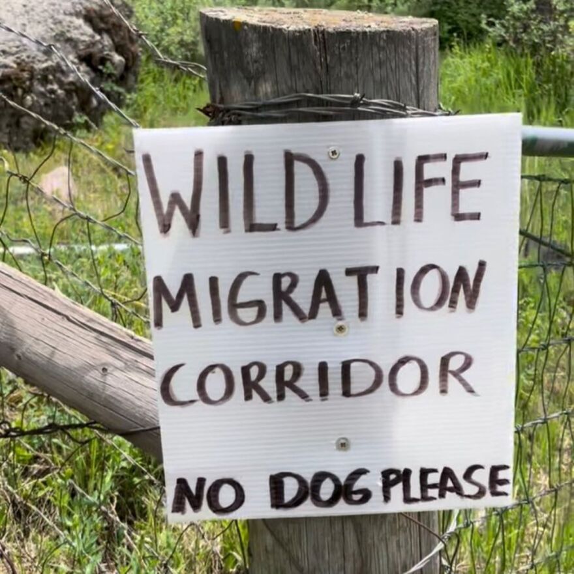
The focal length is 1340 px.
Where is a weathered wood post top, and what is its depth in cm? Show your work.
Location: (326, 70)
Opposite edges: (314, 11), (346, 570)
Span in pixels = √((346 - 314)² + (570 - 11)²) = 560 px
Actual span ≈ 44.0 cm
Depth = focal length · actual span / span in pixels = 1340 · 44.0 / 560 = 105.3 cm
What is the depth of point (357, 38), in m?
1.03
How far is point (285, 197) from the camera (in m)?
1.04
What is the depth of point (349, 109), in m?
1.04
